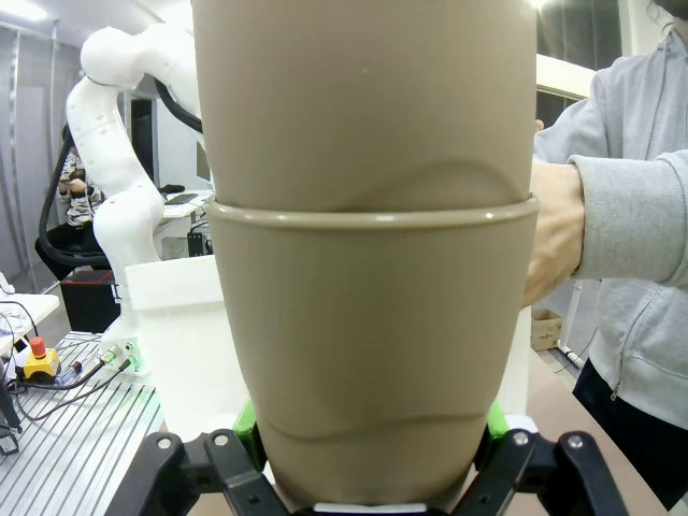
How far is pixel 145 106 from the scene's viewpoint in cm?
462.2

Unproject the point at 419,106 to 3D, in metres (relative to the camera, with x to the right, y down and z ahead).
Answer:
(0.012, -0.026, 0.055)

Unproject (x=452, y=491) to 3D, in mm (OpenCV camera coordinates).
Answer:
(31, 63, 97)

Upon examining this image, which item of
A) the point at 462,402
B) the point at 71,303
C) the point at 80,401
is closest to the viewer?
the point at 462,402

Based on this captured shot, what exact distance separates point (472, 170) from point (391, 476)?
2.85 inches

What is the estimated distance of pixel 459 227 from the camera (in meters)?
0.060

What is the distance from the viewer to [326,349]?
7.0 centimetres

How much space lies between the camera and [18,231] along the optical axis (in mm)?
2763

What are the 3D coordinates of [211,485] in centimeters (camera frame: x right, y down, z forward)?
(-3.6, 5.8, 9.1)

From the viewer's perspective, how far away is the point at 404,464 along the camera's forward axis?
0.277 feet

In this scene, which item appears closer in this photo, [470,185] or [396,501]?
[470,185]

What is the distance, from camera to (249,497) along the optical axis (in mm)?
74

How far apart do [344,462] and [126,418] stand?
740mm

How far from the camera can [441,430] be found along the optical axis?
82mm

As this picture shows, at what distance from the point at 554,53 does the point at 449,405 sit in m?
6.589

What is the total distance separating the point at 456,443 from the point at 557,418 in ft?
1.613

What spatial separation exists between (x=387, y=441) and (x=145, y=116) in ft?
19.030

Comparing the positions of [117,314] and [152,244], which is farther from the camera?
[117,314]

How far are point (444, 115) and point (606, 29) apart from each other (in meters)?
6.860

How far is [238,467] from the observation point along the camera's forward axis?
0.084 m

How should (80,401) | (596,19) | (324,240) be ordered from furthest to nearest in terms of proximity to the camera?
(596,19), (80,401), (324,240)

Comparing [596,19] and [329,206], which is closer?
[329,206]

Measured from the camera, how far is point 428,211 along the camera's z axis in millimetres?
61
